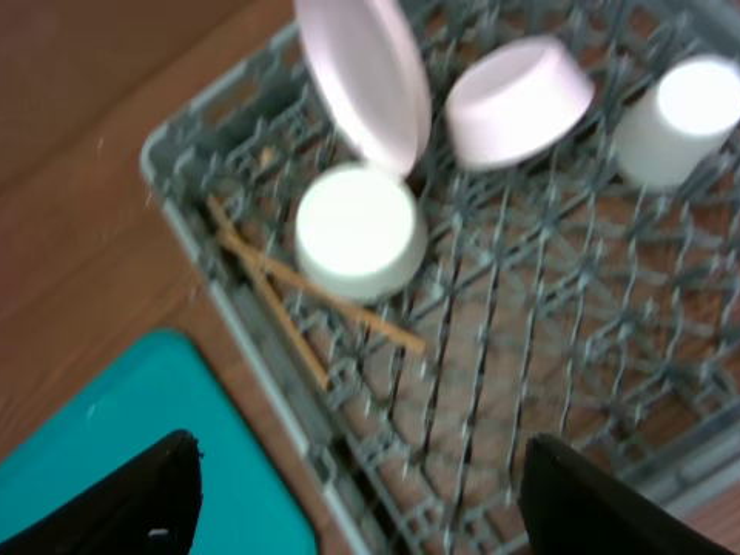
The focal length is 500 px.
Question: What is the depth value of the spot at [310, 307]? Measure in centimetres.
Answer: 48.3 cm

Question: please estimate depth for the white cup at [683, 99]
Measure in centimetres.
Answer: 34.5 cm

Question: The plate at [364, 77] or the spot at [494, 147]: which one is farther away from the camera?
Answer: the plate at [364, 77]

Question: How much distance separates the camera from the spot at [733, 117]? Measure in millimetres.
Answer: 335 mm

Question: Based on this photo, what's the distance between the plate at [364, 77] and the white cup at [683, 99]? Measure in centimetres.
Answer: 24.9 cm

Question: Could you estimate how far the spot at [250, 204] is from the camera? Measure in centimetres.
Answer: 52.8 cm

